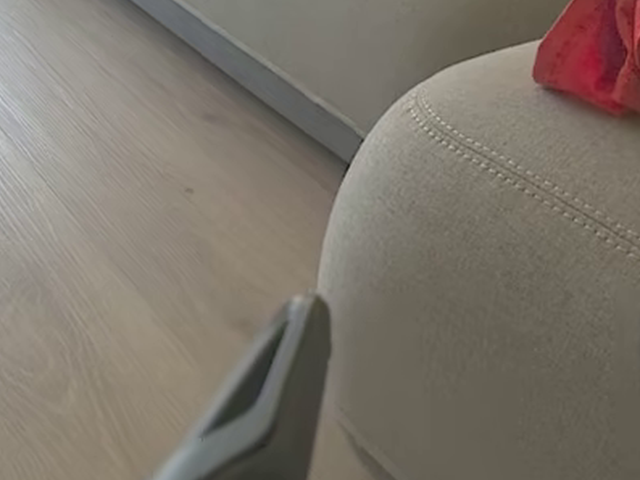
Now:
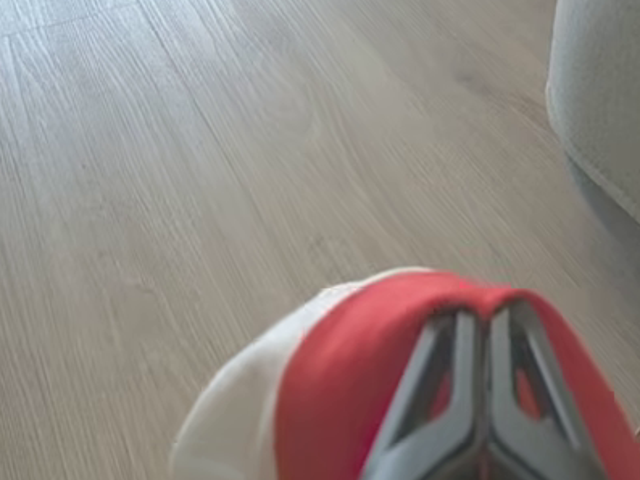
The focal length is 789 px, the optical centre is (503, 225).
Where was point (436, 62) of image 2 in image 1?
[208, 307]
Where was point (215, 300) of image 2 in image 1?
out of view
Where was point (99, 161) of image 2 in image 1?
out of view
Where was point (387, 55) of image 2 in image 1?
[155, 303]
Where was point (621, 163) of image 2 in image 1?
[387, 435]
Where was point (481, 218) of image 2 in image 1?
out of view
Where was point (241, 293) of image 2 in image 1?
out of view
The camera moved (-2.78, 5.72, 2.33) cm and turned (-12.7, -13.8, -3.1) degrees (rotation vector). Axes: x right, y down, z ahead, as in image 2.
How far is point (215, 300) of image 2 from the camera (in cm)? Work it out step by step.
In image 1: out of view, so can't triangulate
Depth: about 58.2 cm
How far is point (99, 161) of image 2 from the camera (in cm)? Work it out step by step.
In image 1: out of view, so can't triangulate
Depth: about 67.6 cm
